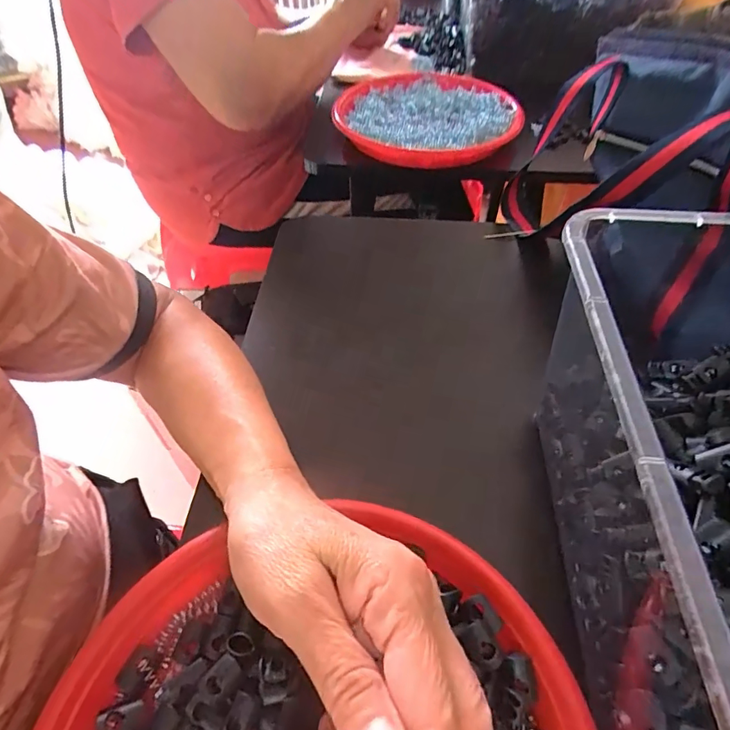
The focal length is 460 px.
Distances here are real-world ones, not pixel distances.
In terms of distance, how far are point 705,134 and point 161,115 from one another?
2.426 ft

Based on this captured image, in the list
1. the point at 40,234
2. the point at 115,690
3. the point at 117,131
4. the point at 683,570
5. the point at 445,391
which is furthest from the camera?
the point at 117,131

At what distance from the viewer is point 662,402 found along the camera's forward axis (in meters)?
0.264

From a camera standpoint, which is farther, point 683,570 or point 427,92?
point 427,92

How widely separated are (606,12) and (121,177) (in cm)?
212.6

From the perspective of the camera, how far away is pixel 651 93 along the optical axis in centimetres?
38.1

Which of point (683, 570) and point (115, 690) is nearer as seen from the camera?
point (683, 570)

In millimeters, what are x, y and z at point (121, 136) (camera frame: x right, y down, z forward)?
(-410, -384, 781)

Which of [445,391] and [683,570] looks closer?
[683,570]

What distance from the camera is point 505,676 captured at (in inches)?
8.52

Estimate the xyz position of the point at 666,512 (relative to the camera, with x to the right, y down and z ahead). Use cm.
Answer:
(9.2, 4.5, 14.1)

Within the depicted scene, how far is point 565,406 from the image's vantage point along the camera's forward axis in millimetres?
294

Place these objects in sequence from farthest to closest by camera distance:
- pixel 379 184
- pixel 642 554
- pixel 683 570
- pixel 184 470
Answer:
pixel 184 470 → pixel 379 184 → pixel 642 554 → pixel 683 570

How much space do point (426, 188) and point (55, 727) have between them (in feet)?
2.053

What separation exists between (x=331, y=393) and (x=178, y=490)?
2.108 ft

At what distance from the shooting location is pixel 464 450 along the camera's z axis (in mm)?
420

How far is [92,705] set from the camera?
0.720 feet

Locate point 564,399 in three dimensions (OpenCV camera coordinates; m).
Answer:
(0.127, 0.022, 0.295)

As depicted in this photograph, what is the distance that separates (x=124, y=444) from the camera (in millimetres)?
751

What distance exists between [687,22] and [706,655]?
0.458 m

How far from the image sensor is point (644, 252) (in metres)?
0.393

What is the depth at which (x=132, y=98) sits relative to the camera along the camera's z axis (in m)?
0.730

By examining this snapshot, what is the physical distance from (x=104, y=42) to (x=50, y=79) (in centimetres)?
200.0
